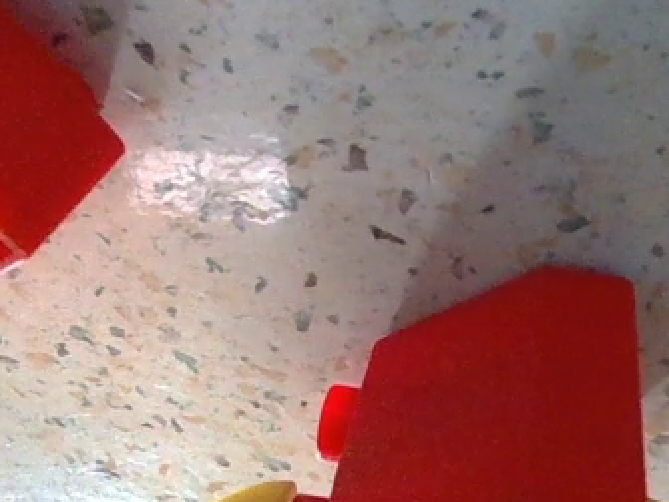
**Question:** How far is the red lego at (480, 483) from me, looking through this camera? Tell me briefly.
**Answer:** The camera is separated from the red lego at (480, 483) by 0.071 m.

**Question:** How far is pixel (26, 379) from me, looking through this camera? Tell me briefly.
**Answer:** The camera is separated from pixel (26, 379) by 0.120 m.

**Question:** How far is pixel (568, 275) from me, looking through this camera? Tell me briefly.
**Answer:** The camera is separated from pixel (568, 275) by 0.084 m.

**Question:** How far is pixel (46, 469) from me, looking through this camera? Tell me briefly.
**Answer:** The camera is separated from pixel (46, 469) by 0.133 m.

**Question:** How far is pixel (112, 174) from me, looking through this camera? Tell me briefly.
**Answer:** The camera is separated from pixel (112, 174) by 0.094 m.

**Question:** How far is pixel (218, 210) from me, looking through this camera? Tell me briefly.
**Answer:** The camera is separated from pixel (218, 210) by 0.093 m.

